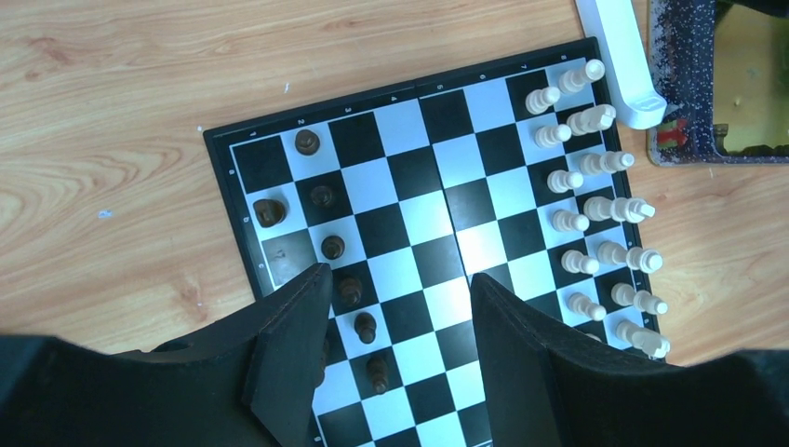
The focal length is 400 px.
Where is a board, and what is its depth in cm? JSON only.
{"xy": [431, 163], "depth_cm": 27.7}
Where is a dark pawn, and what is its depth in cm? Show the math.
Position in the image: (366, 325)
Opposite edges: (365, 312), (365, 343)
Size in the image = 343 - 312 = 31 px
Physical size ≈ 2.0 cm
Distance from the camera = focal length * physical size / size in the image = 400 * 2.0 / 31 = 25.8 cm
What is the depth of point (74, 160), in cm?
25.7
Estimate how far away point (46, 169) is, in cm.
25.4
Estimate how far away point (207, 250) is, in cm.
27.3
